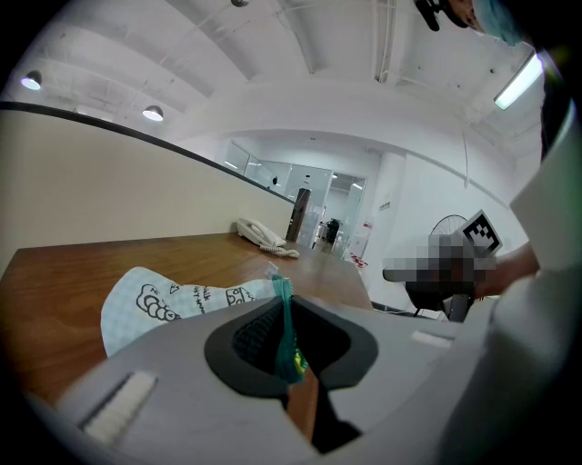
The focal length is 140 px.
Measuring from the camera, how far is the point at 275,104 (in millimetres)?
2022

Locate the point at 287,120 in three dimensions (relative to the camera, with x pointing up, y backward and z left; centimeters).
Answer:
(187.2, -196.4, 0.3)

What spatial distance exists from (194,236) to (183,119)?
16.550 ft

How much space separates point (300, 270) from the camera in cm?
43.3

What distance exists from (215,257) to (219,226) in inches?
9.45

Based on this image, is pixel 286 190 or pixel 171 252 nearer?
pixel 171 252

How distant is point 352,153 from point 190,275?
426.3 centimetres

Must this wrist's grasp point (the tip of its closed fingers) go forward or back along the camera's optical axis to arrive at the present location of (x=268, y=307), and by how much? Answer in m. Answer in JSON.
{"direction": "back", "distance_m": 0.024}

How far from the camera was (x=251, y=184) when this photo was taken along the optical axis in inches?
26.06

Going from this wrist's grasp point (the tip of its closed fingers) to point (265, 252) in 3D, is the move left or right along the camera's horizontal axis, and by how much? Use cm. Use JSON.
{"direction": "left", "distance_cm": 9.0}

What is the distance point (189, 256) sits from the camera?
29.6 centimetres

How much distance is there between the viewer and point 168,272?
21.2 cm

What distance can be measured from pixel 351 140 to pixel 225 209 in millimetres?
2163

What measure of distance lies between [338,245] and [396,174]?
2361 millimetres

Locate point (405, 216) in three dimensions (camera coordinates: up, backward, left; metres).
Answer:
(0.175, -1.453, -1.513)

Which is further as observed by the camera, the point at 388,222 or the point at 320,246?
the point at 320,246

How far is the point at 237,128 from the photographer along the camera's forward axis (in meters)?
2.330

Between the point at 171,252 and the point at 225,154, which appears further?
the point at 225,154

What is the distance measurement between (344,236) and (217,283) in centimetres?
384.7

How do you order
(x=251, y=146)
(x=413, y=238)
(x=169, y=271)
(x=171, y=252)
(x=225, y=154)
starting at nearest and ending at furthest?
(x=169, y=271), (x=171, y=252), (x=413, y=238), (x=225, y=154), (x=251, y=146)

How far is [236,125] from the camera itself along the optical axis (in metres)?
2.335

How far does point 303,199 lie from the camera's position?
1.939m

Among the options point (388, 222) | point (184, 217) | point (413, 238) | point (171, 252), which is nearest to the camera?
point (171, 252)

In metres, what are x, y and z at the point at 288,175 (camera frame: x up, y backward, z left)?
(1.682, -4.054, -0.022)

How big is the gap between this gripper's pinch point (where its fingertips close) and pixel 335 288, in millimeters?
303

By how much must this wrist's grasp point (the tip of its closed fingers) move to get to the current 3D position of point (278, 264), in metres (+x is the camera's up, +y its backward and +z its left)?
(-0.057, -0.317, 0.038)

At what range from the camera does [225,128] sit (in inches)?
96.26
